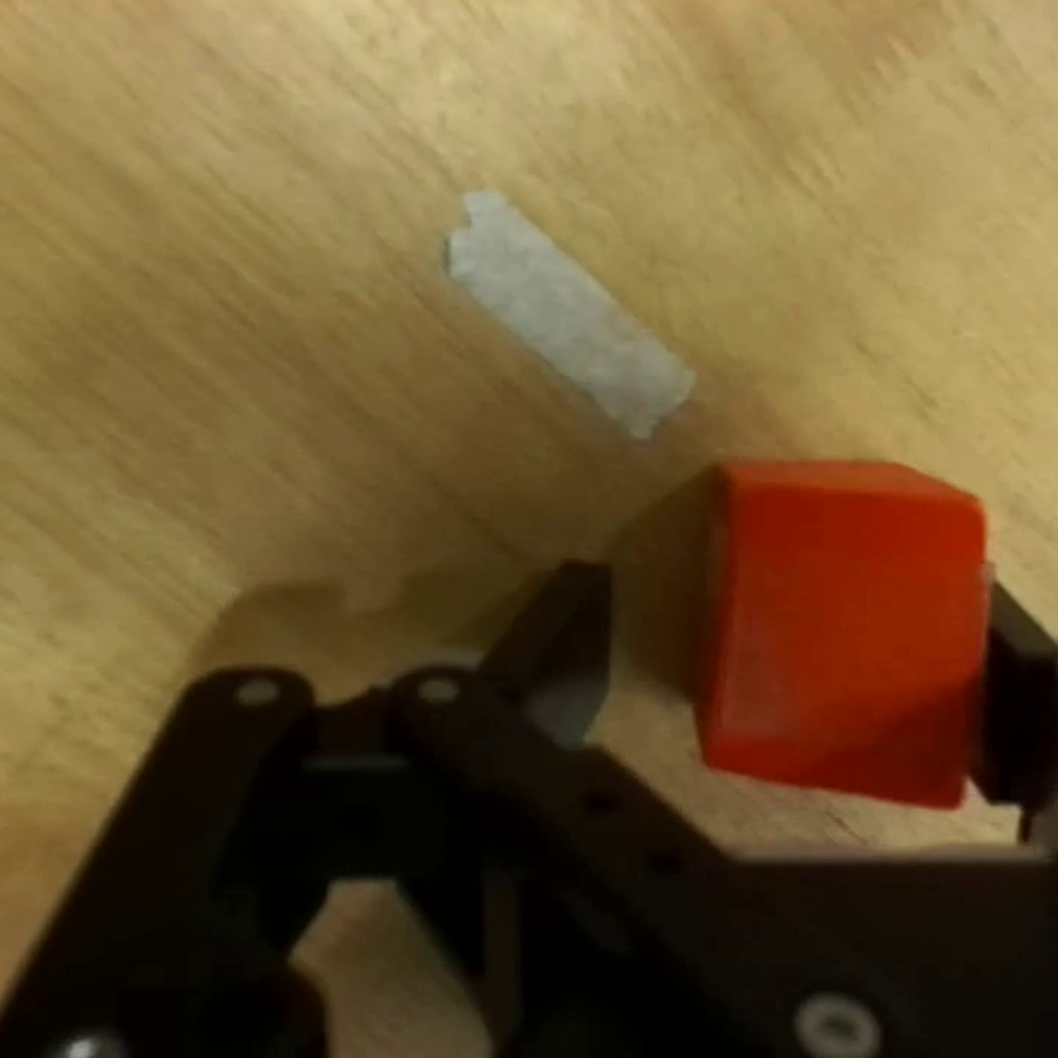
Operator: Work out how far the orange block at (844, 634) is from the grey tape strip at (572, 315). Use millimetres. No need to be exact.
Robot: Close to 58mm.
Operator: Along its longest axis, how long is the grey tape strip? Use millimetres. No need to be exact.
Robot: It measures roughly 40mm.
Operator: How wide is the grey tape strip, so I know how far to open the claw? Use millimetres. No need to be exact.
Robot: 14mm wide.
Operator: Checking: how far is the grey tape strip from my camera right now? Use millimetres. No need to be exact.
Robot: It's about 153mm away.
